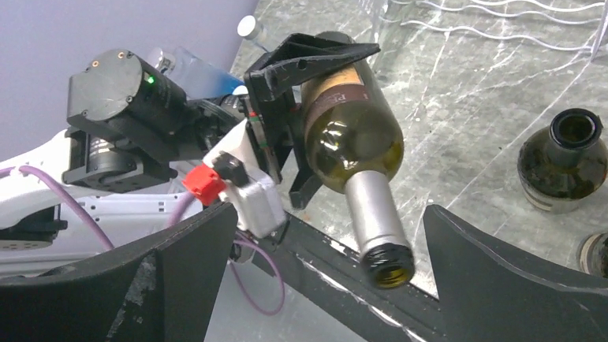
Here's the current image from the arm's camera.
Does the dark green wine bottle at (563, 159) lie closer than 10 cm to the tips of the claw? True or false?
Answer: false
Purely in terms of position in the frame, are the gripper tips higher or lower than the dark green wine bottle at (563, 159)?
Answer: lower
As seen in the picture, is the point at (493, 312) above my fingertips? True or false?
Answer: false
